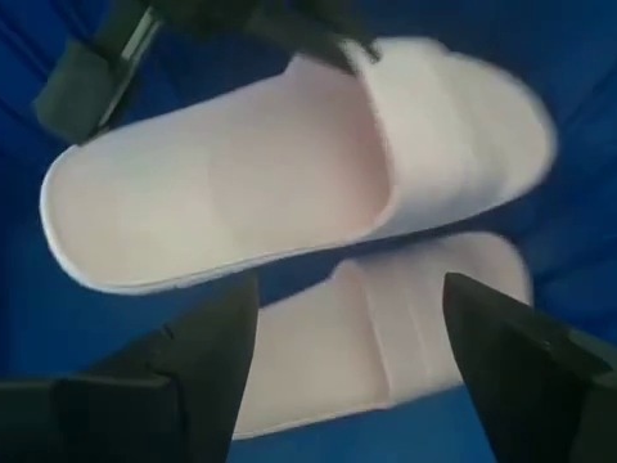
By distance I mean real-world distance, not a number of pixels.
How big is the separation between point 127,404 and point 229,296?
43 mm

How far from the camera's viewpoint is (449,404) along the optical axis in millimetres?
286

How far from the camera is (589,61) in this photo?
18.7 centimetres

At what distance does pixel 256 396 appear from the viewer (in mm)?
274

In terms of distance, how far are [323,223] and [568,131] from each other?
13.8 cm

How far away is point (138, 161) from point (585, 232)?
0.757ft

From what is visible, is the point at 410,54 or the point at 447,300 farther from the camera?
the point at 410,54

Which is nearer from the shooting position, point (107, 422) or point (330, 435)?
point (107, 422)

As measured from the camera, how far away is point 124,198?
18.2cm

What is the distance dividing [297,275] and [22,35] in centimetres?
21.4

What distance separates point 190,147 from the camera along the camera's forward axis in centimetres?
19.6

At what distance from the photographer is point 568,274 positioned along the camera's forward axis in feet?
0.789

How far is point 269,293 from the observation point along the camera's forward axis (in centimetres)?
30.6

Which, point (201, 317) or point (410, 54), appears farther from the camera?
point (410, 54)

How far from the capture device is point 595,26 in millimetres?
179

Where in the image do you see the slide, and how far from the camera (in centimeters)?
[278, 181], 20.1 centimeters

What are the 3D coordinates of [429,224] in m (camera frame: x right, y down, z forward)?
(0.057, -0.003, 0.193)

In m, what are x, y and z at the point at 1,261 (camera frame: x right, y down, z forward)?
(-0.251, 0.025, 0.340)
